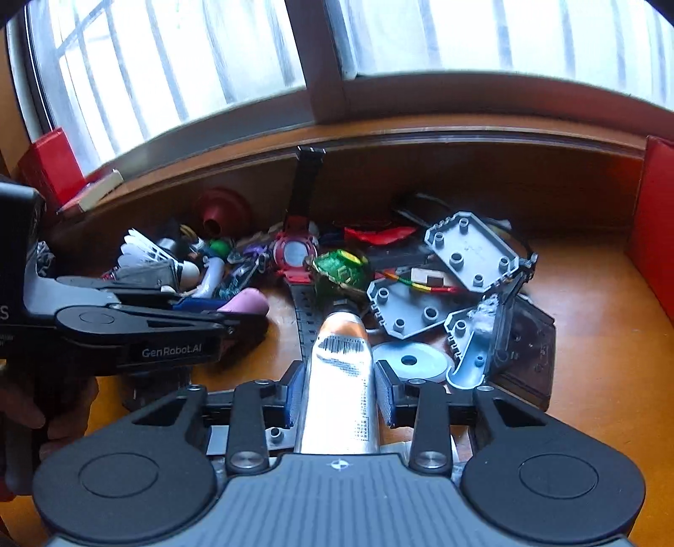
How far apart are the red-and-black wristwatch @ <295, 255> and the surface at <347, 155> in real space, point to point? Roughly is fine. 10 cm
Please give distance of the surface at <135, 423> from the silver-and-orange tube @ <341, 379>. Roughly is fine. 8 cm
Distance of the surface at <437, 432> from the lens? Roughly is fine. 7 cm
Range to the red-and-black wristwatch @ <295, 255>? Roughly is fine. 24 cm
